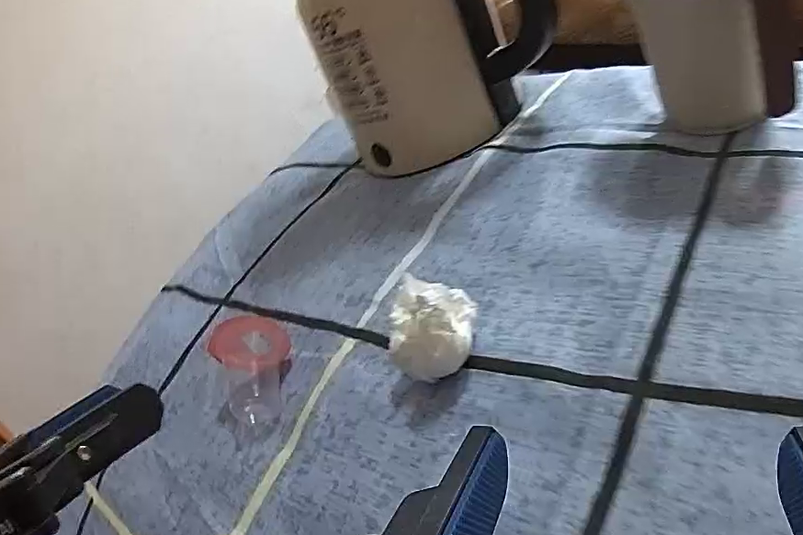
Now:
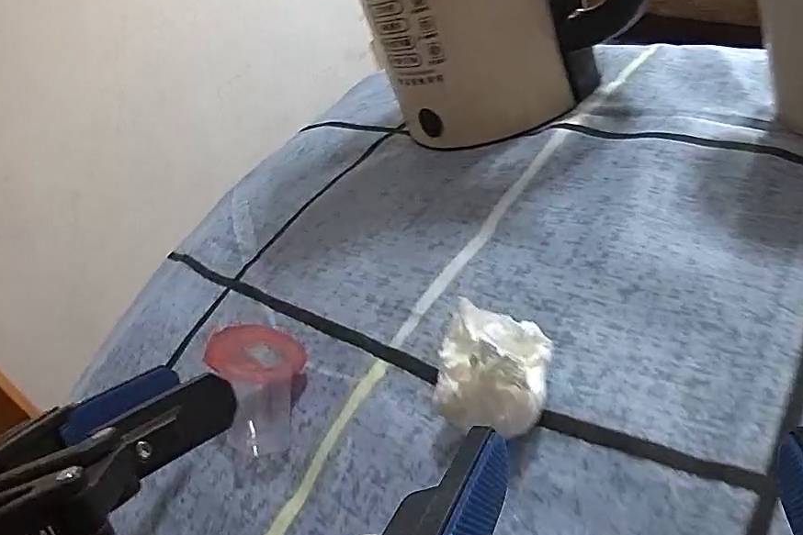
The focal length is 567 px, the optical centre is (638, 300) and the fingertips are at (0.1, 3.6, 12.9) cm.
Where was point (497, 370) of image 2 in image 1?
[430, 318]
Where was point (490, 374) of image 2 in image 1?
[425, 322]
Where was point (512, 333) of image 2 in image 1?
[443, 295]
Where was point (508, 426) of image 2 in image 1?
[442, 363]
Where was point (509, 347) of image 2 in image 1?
[440, 303]
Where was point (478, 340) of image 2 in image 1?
[416, 298]
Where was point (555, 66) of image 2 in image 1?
[481, 98]
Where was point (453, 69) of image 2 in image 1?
[396, 108]
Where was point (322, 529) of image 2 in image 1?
[307, 467]
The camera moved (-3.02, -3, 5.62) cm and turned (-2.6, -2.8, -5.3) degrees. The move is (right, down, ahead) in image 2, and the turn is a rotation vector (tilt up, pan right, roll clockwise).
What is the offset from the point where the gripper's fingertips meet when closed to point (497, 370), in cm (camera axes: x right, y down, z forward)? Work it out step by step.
In image 1: (430, 318)
Lens distortion: small
Corrected for the turn = (430, 318) rotated by (2.6, 2.8, 5.3) degrees = (461, 274)
Shift in y = 274 - 370 = -96 px
Pixels from centre = 274 - 300 = -26 px
Depth = (focal length · move down - pixels from centre · move ahead) / shift = (567 · (-3) - (-26) · 5.62) / (-96) = (-1701 - (-146.12)) / (-96) = -1554.88 / (-96) = 16.2 cm
Right of the camera = (x - centre x) · depth / focal length = (497 - 638) · 16.2 / 567 = -4.0 cm
Down from the camera = (y - centre y) · depth / focal length = (370 - 300) · 16.2 / 567 = 2.0 cm
Offset = (right, down, depth) - fingertips = (-4.0, 2.0, 16.2) - (0.1, 3.6, 12.9) = (-4.1, -1.6, 3.3) cm
Between the fingers? no
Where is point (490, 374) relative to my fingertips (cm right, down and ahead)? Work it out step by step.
In image 1: (425, 322)
Lens distortion: small
Corrected for the turn = (425, 322) rotated by (2.6, 2.8, 5.3) degrees = (456, 278)
Shift in y = 278 - 374 = -96 px
Pixels from centre = 278 - 300 = -22 px
Depth = (focal length · move down - pixels from centre · move ahead) / shift = (567 · (-3) - (-22) · 5.62) / (-96) = (-1701 - (-123.64)) / (-96) = -1577.36 / (-96) = 16.4 cm
Right of the camera ≈ -4.5 cm
Down from the camera ≈ 2.2 cm
Offset = (right, down, depth) - fingertips = (-4.5, 2.2, 16.4) - (0.1, 3.6, 12.9) = (-4.6, -1.4, 3.5) cm
Between the fingers? no
